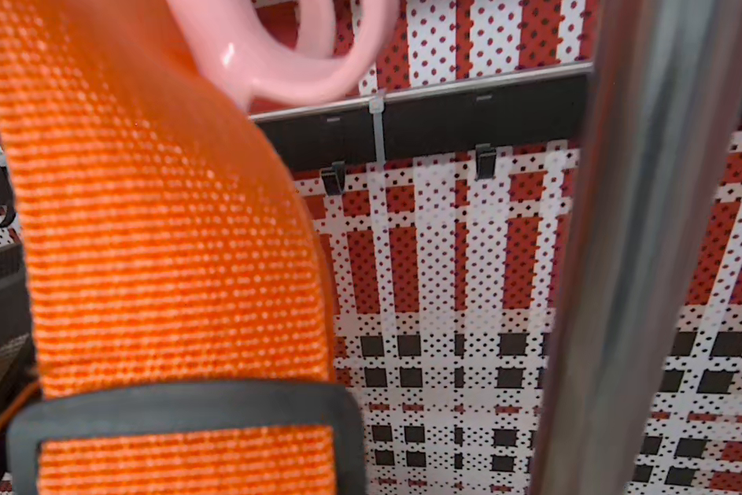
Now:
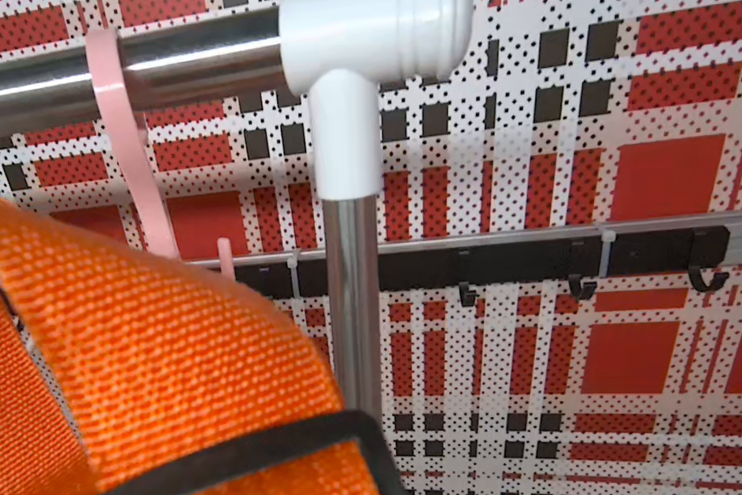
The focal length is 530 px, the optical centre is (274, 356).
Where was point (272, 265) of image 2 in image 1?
[350, 113]
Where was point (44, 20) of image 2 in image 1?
out of view
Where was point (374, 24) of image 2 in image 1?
out of view
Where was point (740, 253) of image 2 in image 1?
out of view
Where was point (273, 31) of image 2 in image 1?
out of view
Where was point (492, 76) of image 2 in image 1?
out of view
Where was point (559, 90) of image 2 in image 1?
out of view
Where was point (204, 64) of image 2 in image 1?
out of view
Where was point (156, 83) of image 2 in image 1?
out of view
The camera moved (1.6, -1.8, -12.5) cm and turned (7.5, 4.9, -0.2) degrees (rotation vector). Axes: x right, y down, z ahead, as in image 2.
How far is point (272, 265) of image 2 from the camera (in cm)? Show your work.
In image 1: (350, 113)
Lens distortion: small, but non-square pixels can throw off triangulation
Depth by eye ≈ 44.5 cm
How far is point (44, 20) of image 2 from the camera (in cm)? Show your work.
In image 1: out of view, so can't triangulate
Depth by eye ≈ 41.5 cm
